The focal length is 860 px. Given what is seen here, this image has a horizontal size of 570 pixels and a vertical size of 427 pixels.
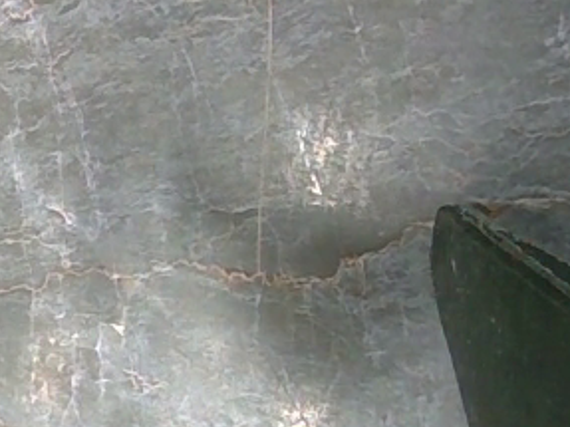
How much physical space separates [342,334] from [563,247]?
1.72 inches

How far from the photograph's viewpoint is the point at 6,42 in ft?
0.656

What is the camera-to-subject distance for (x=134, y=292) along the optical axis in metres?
0.189

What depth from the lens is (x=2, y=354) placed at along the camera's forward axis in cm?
20.6

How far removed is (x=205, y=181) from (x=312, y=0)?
0.142 feet

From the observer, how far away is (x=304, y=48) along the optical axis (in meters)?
0.168

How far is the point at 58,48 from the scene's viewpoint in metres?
0.194

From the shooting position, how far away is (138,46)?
0.184 m

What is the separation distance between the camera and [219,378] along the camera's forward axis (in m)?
0.181

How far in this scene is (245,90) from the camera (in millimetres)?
174

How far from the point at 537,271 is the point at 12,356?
136mm

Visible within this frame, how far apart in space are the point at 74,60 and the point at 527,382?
124 mm

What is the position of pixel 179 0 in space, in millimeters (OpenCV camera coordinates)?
(-23, -46, 179)

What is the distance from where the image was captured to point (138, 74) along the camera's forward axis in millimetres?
185

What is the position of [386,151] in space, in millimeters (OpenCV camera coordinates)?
(18, -12, 163)

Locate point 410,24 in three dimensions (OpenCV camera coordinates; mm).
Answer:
(23, -35, 159)

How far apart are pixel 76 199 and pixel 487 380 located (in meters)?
0.104

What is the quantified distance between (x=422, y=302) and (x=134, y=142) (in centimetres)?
7.0
